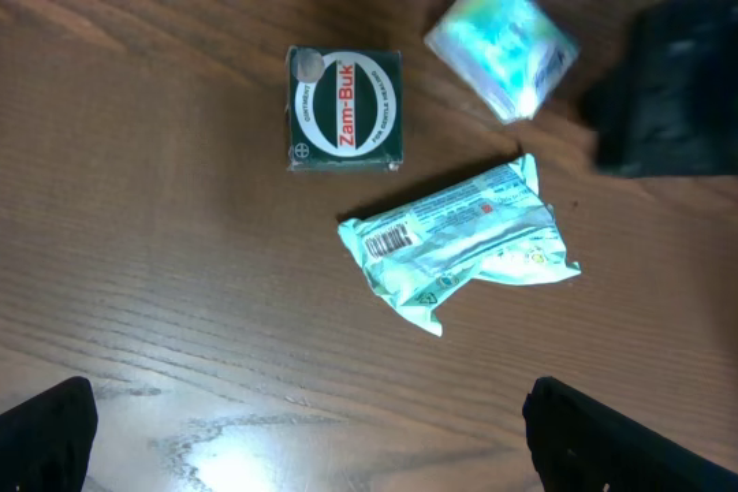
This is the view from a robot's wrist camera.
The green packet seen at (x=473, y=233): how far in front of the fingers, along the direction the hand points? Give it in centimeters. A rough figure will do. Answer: 15
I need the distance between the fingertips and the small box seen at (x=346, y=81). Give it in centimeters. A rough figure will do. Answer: 19
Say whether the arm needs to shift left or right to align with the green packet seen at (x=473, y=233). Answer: right
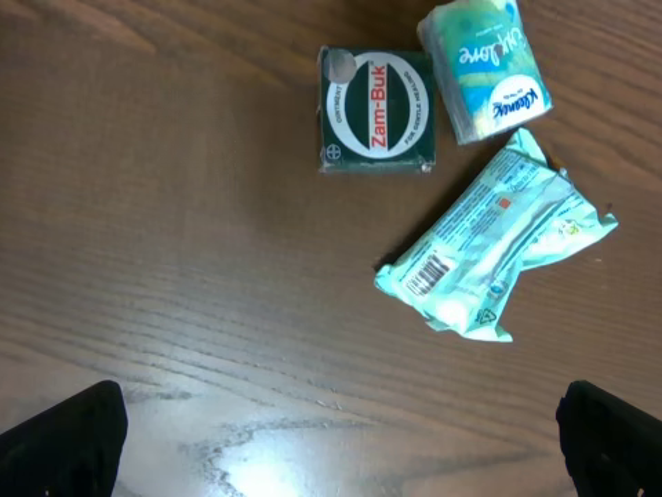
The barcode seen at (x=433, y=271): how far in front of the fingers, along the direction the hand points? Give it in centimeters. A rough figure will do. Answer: 14
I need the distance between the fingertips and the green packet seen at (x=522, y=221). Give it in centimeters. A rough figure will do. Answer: 18
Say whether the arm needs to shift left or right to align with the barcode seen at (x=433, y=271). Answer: right
